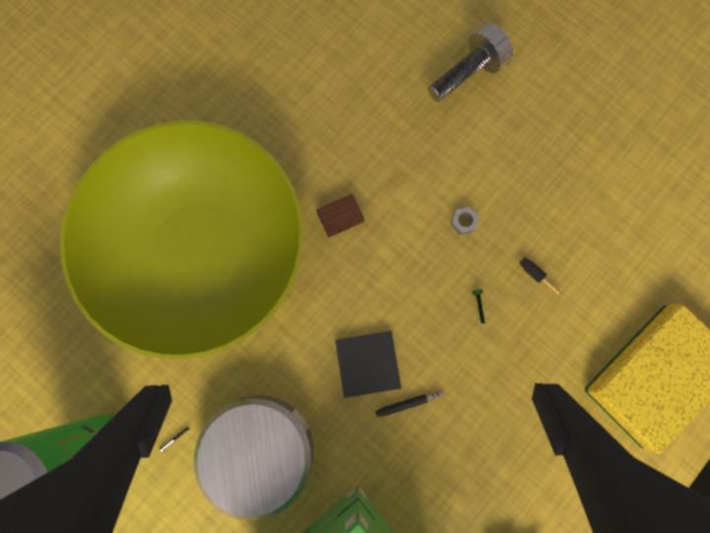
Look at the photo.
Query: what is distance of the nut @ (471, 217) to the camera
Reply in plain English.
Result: Around 44.0 cm.
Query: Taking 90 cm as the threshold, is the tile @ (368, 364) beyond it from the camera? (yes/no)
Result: No.
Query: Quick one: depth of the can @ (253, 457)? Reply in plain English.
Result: The depth is 38.6 cm.
